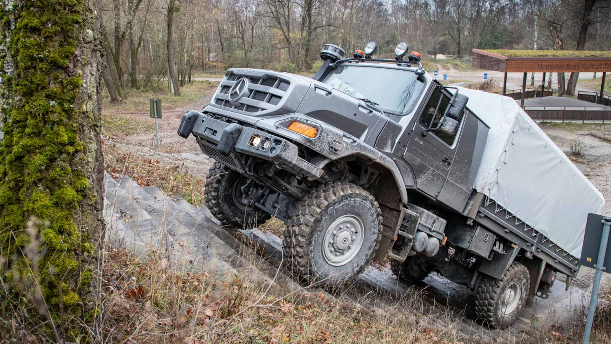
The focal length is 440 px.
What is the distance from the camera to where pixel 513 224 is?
19.5ft

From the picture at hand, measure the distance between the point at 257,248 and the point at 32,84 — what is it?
3516mm

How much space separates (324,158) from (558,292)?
7.13 m

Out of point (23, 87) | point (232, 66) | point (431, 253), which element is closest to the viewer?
point (23, 87)

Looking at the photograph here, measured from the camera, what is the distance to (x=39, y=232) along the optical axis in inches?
88.4

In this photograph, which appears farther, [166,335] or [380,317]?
[380,317]

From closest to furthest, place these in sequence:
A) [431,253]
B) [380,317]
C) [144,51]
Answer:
[380,317] < [431,253] < [144,51]

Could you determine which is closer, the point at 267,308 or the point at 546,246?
the point at 267,308

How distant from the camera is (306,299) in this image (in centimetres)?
414

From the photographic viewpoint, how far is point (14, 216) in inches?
89.4

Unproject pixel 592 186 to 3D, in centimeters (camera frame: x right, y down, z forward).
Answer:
(460, 23, 705)

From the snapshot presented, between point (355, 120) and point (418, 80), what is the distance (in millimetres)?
1144

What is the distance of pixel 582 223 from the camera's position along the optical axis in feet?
23.1

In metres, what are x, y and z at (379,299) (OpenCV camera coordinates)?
(0.95, 1.62, 5.62)

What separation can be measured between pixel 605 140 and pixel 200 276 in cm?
2130

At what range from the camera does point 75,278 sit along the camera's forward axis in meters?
2.37

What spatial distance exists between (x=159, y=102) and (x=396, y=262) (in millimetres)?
9890

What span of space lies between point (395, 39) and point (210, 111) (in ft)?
181

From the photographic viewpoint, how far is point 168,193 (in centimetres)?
716

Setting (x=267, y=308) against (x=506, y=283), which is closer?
(x=267, y=308)

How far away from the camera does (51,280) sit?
227cm

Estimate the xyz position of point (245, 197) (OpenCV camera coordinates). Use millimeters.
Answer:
(-797, 337, 5832)

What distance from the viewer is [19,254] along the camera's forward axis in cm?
227
